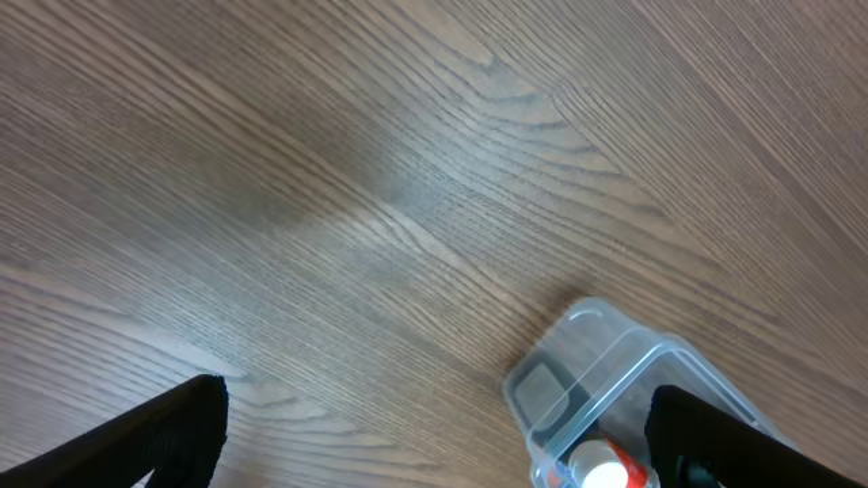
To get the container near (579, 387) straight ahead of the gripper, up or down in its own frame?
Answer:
Go down.
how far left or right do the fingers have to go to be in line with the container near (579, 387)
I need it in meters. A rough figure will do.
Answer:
Approximately 0.10 meters to the right.
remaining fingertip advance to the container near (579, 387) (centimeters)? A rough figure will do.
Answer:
The container near (579, 387): 15 centimeters.
